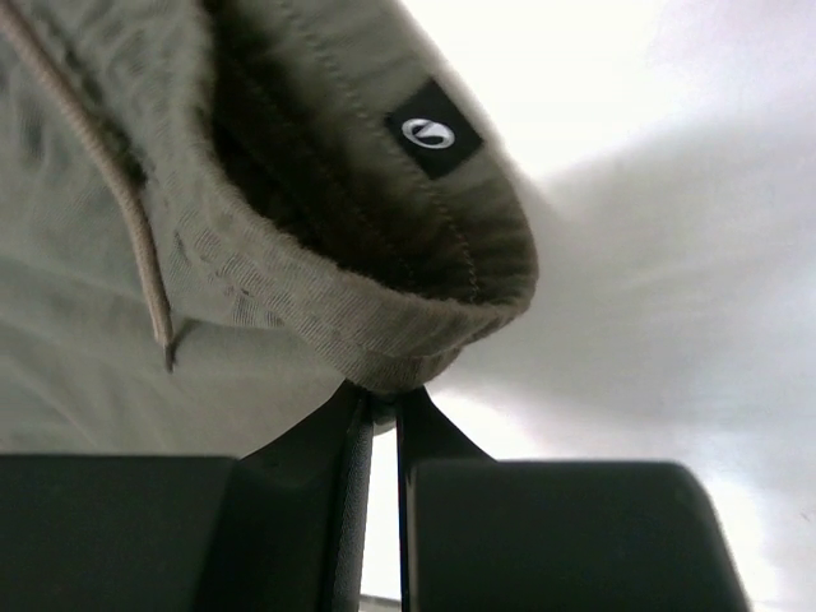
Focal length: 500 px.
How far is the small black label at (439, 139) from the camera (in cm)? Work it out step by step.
Real size ≈ 1.8 cm
Edges: (407, 100), (460, 165)
Size in the image = √((460 − 407)² + (165 − 100)²) = 84 px
Distance = focal length × real size / size in the image = 500 × 1.8 / 84 = 10.7 cm
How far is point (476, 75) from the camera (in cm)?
9.8
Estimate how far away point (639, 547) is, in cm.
3.0
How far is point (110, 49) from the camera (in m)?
0.13
